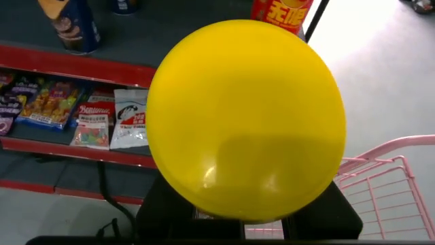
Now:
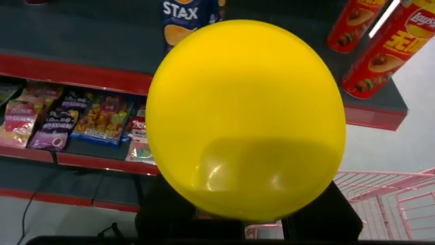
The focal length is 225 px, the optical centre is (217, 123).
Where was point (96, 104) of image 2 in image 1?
[46, 89]
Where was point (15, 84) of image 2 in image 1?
out of view
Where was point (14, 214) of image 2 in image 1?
out of view
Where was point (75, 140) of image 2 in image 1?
[20, 125]
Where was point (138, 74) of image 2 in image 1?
[32, 50]
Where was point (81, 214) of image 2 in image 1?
[45, 200]
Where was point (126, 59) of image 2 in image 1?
[24, 36]
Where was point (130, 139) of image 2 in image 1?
[77, 124]
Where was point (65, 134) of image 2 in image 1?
[10, 119]
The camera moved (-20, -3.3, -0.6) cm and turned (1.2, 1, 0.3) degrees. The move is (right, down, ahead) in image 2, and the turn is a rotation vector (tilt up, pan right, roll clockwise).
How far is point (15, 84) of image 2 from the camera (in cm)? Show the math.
In image 1: out of view, so can't triangulate
Estimated depth ≈ 85.0 cm
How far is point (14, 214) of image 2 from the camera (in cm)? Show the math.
In image 1: out of view, so can't triangulate
Estimated depth ≈ 105.1 cm
